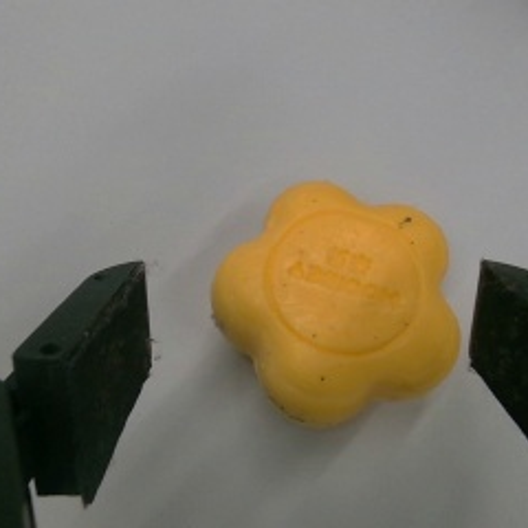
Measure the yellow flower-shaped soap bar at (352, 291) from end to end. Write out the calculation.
Actual size ≈ 5.9 cm
Edges: (228, 335), (446, 259)
Apparent size = √((446 − 228)² + (335 − 259)²) = 231 px
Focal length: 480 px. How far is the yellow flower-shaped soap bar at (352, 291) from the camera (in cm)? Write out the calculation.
Depth = focal length × actual size / apparent size = 480 × 5.9 / 231 = 12.3 cm
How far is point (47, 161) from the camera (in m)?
0.172
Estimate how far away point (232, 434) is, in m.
0.133
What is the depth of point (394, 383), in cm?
11.2
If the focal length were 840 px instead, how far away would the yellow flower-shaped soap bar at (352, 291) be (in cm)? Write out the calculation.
Depth = focal length × actual size / apparent size = 840 × 5.9 / 231 = 21.5 cm
